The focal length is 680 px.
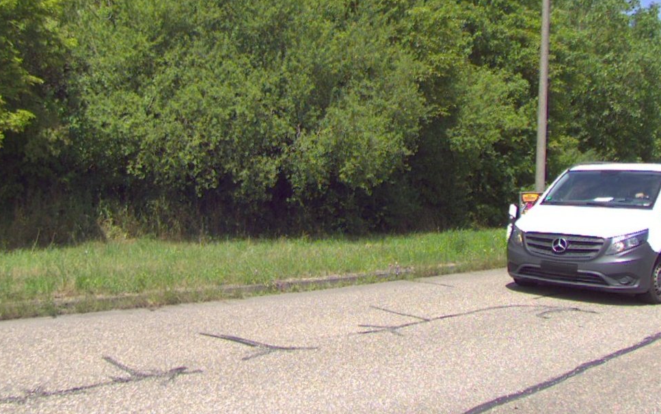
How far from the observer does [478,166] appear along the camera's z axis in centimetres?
2392

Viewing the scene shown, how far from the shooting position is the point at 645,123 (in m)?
32.1

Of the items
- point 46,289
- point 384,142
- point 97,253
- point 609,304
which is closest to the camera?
point 46,289

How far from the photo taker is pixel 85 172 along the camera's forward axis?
49.2 feet

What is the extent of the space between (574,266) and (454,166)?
12.2 m

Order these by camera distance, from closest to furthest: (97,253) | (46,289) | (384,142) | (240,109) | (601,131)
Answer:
(46,289), (97,253), (240,109), (384,142), (601,131)

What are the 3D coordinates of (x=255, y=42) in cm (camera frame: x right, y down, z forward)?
(-173, -368, 1557)

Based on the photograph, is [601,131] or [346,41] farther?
[601,131]

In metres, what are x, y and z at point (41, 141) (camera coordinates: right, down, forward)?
(-5.46, -1.17, 12.13)

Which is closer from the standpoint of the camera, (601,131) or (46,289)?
(46,289)

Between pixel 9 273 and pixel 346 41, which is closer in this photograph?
pixel 9 273

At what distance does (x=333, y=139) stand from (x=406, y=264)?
3.35 meters

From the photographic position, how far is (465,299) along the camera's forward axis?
9054 millimetres

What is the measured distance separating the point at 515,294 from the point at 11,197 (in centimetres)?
1060

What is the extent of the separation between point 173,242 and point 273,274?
4.88m

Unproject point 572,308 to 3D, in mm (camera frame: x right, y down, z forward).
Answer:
(2820, 1156, 8772)

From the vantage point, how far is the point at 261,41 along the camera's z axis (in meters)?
14.9

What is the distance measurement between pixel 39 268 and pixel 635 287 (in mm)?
7621

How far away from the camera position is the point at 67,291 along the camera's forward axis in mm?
7342

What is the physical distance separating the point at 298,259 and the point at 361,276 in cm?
99

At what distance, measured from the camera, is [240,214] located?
1662 centimetres

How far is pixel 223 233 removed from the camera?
16302mm

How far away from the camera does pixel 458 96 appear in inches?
753
